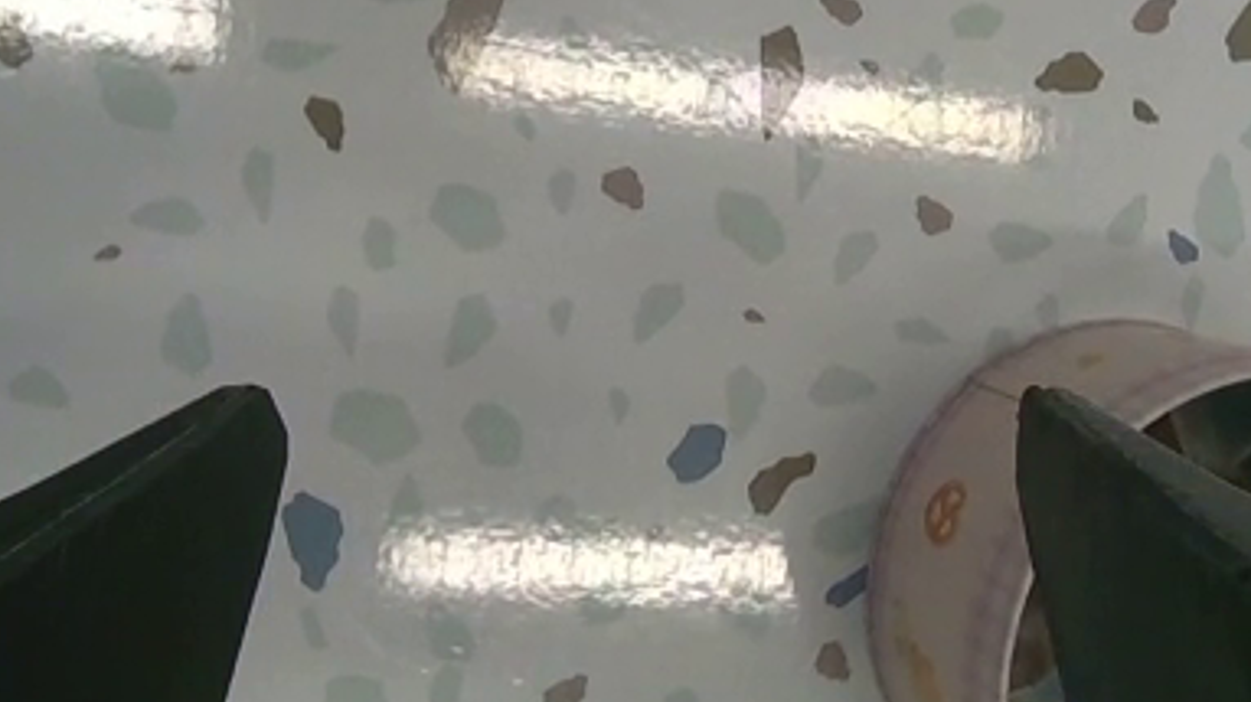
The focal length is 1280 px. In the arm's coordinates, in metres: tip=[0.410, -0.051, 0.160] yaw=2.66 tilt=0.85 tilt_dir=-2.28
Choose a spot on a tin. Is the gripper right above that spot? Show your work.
Tin: at (955, 550)
Where the gripper would land: (504, 296)
Error right in the picture ≈ 0.095 m
Error up in the picture ≈ -0.054 m
Picture right, in the arm's axes = (cos(yaw), sin(yaw)) = (cos(2.66), sin(2.66)) = (-0.886, 0.463)
Picture up, in the arm's axes = (-sin(yaw), cos(yaw)) = (-0.463, -0.886)
Move = error right × picture right + error up × picture up = 0.095 × (-0.886, 0.463) + (-0.054) × (-0.463, -0.886) = (-0.059, 0.092) m
New position = tip + move = (0.410, -0.051) + (-0.059, 0.092) = (0.351, 0.041) m
Distance to move = √((-0.059)² + 0.092²) = 0.109 m
Lined up (within 0.02 m)? 0.109 ≥ 0.02, so no
